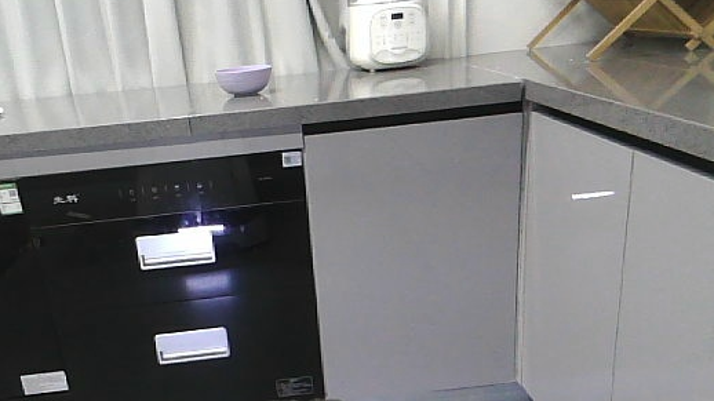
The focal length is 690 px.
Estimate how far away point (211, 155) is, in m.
1.416
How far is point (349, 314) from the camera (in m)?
1.576
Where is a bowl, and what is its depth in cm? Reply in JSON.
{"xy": [246, 80], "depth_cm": 154.3}
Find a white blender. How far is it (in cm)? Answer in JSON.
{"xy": [386, 19], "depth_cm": 172.7}
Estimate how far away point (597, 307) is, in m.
1.190
